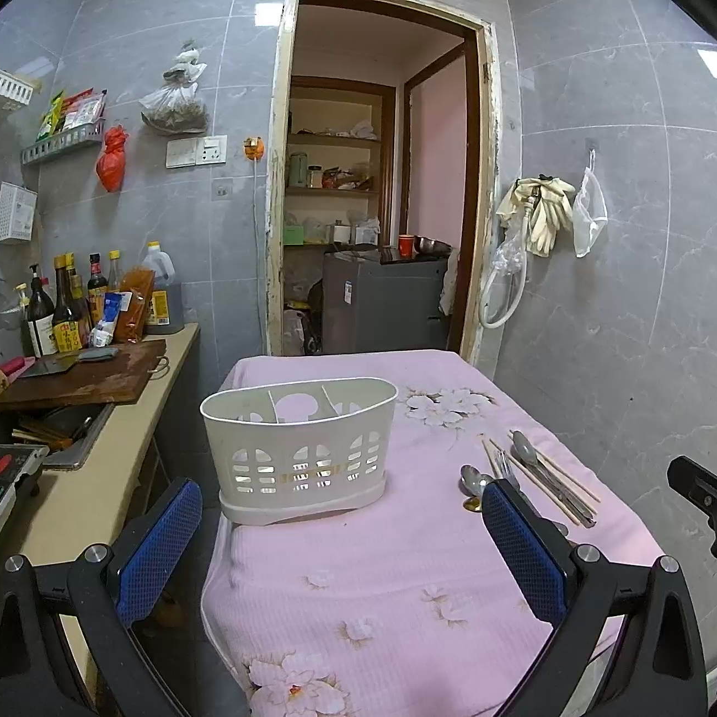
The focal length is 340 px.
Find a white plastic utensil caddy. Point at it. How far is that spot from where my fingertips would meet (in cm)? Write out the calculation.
Where the fingertips would meet: at (341, 472), depth ≈ 13.1 cm
White plastic utensil caddy: at (278, 469), depth ≈ 29.7 cm
Ahead = object depth − fingertip depth = 29.7 − 13.1 = 16.6 cm
Right of the fingertips ≈ -5.7 cm
Down from the fingertips ≈ 4.2 cm
Total distance = √(ahead² + right² + down²) = √(16.6² + (-5.7)² + 4.2²) = 18.0 cm
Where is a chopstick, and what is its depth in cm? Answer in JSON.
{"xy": [551, 464], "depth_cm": 40.9}
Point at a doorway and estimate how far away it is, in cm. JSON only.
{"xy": [352, 125], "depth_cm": 183.9}
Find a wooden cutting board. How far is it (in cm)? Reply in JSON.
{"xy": [119, 379], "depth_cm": 51.4}
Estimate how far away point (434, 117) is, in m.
1.385
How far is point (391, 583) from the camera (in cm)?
26.0
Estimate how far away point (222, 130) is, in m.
0.693
